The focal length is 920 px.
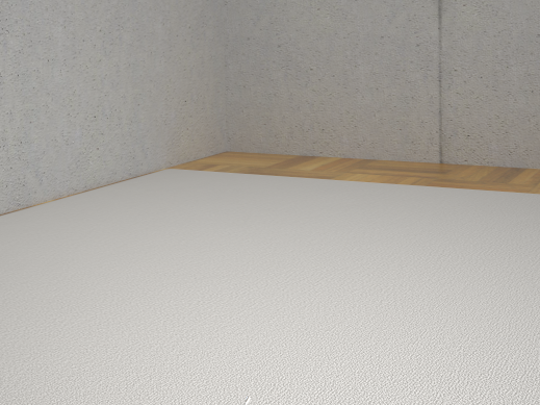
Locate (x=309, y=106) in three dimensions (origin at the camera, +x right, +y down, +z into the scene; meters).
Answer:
(0.24, -0.58, 5.59)

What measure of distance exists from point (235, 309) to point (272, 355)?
38 cm

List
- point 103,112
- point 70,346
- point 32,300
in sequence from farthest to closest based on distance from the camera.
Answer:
point 103,112 > point 32,300 > point 70,346

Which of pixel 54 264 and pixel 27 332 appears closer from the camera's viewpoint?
pixel 27 332

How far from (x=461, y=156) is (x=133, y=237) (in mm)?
2299

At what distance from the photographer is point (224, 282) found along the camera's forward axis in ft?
9.92

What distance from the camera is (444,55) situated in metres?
5.16

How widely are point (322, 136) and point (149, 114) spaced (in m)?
1.11

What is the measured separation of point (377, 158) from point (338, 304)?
2760mm

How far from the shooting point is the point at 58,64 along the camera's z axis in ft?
14.3

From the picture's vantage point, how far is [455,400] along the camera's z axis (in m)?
2.12

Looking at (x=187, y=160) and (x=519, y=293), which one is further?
(x=187, y=160)

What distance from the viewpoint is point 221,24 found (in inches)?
225

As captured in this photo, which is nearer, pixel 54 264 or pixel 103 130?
pixel 54 264

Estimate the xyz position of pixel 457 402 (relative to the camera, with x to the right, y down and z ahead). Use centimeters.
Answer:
(41, 43, 211)

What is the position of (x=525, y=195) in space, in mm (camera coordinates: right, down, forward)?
(1185, -39, 4345)

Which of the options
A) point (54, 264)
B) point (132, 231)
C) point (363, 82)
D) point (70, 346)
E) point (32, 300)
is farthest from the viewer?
point (363, 82)

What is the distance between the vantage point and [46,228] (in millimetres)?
3826

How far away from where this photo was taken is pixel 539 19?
16.0 feet

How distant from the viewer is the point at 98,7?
4.59 metres

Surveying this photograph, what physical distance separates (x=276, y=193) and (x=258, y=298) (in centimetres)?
168

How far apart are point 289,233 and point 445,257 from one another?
2.17ft

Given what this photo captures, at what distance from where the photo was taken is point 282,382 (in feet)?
7.30
